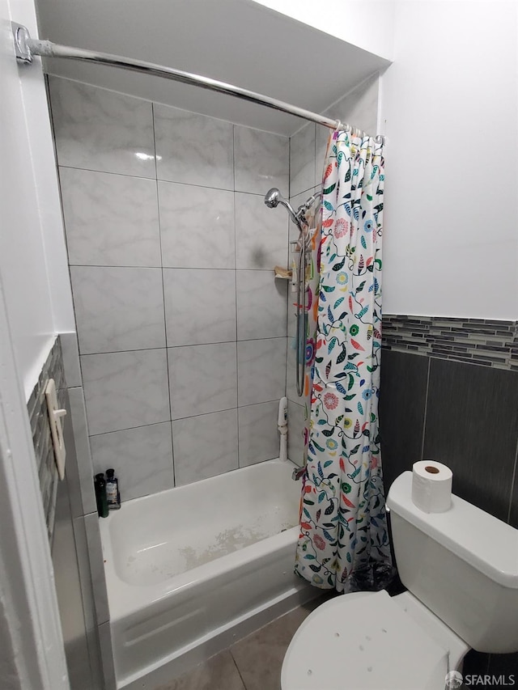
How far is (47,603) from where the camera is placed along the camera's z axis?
10.6 inches

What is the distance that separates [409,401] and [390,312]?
37 centimetres

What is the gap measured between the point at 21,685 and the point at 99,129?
171cm

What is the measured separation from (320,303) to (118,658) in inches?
57.0

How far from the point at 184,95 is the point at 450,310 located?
56.8 inches

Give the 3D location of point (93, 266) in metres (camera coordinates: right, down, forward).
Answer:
(-0.75, -0.36, 1.38)

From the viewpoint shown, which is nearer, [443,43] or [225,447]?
[443,43]

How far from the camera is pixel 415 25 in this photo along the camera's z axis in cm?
107

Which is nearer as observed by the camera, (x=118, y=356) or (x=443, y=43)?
(x=443, y=43)

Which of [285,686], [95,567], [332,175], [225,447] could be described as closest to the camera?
[285,686]

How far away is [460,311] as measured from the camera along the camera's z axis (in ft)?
3.32

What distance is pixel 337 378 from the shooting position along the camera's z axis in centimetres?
118

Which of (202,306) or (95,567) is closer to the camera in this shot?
(95,567)

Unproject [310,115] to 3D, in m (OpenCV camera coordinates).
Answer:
(0.19, -0.85, 1.12)

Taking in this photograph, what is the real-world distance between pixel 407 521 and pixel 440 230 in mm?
968

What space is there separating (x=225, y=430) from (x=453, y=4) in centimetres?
196

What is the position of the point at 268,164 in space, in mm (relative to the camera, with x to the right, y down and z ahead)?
(52, -1009, 1692)

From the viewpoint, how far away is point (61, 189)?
1284 mm

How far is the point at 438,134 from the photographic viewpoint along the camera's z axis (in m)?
1.03

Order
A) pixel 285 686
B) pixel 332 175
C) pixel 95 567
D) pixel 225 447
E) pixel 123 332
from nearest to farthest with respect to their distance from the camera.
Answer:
pixel 285 686 < pixel 95 567 < pixel 332 175 < pixel 123 332 < pixel 225 447

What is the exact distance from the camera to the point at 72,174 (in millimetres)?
1301

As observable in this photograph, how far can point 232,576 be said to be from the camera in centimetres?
117

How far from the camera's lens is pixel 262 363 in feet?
6.04
